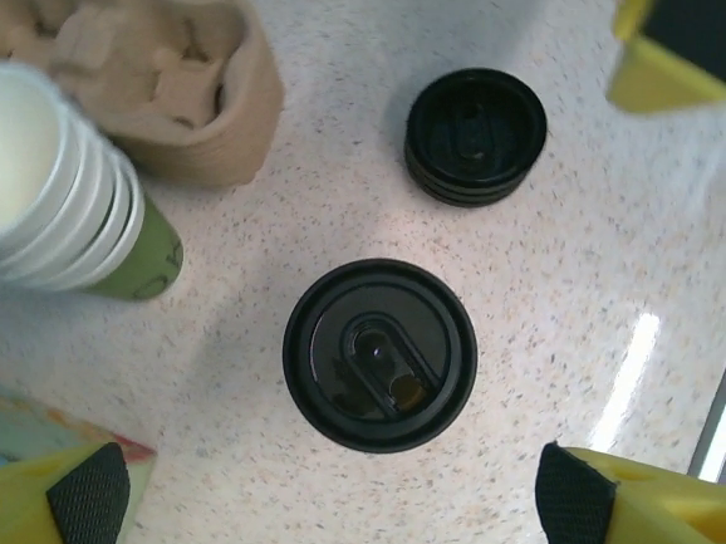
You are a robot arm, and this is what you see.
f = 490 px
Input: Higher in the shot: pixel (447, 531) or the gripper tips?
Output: The gripper tips are higher in the shot.
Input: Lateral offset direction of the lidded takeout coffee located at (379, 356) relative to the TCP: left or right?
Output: Right, judging by the image.
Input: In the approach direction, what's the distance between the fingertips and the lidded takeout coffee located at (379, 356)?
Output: The lidded takeout coffee located at (379, 356) is 112 mm ahead.
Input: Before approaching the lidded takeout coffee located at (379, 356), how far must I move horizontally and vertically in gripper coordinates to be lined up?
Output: In gripper coordinates, pointing the fingers straight at the lidded takeout coffee located at (379, 356) calls for a shift of 21 mm to the right and 51 mm down.
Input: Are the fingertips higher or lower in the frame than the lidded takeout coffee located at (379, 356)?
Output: In the frame, the fingertips appear lower than the lidded takeout coffee located at (379, 356).
